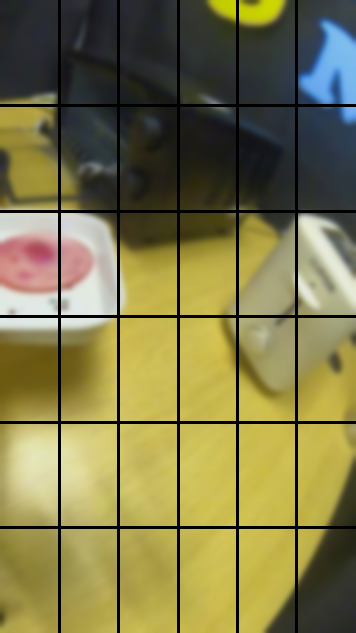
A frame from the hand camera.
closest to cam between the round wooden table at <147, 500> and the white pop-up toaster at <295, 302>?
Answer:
the round wooden table
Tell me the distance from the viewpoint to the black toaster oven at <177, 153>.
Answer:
approx. 27.4 cm
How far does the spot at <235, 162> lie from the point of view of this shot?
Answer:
approx. 33.8 cm
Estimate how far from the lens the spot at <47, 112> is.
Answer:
approx. 58.7 cm
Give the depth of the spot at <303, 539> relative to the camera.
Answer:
approx. 25.5 cm
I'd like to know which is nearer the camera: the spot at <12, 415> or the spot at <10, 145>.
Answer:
the spot at <12, 415>
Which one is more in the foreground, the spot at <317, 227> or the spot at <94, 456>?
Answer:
the spot at <94, 456>
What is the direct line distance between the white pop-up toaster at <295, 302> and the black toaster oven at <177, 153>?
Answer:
approx. 19.5 cm
